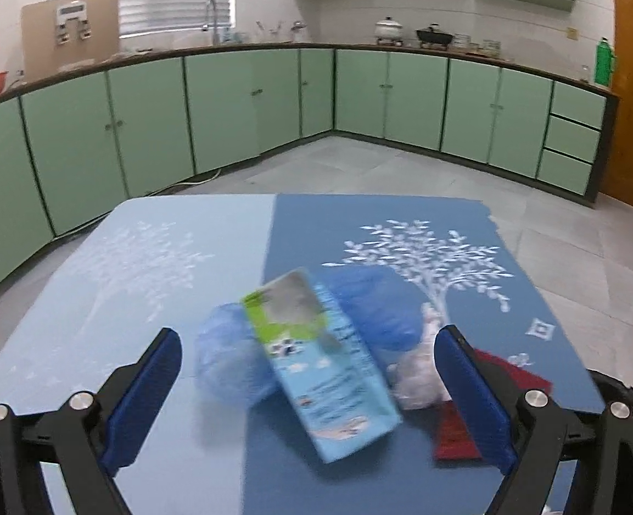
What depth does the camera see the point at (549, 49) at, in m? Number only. 1.68
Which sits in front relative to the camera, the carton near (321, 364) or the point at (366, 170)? carton near (321, 364)
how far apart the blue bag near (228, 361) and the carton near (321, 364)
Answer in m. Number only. 0.06
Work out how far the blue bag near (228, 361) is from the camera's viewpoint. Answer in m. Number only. 0.20
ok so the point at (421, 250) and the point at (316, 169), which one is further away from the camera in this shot point at (316, 169)
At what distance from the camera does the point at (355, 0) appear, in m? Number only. 2.39
